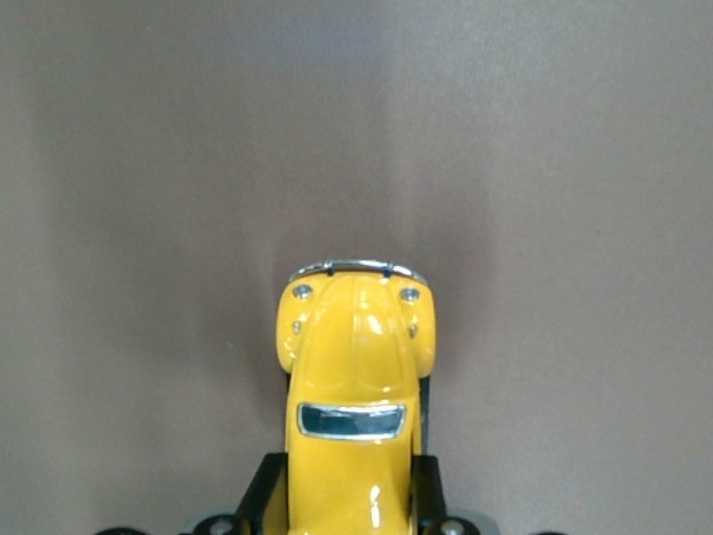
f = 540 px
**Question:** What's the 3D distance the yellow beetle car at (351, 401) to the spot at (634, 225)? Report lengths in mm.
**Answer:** 101 mm.

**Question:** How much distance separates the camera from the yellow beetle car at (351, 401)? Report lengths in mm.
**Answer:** 141 mm.

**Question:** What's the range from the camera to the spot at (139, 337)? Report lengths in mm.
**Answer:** 176 mm.

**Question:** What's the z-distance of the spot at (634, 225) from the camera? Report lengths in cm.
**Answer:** 16.1 cm.

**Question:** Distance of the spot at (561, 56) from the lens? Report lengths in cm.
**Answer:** 15.6 cm.

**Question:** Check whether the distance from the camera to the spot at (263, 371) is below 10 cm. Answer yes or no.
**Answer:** No.

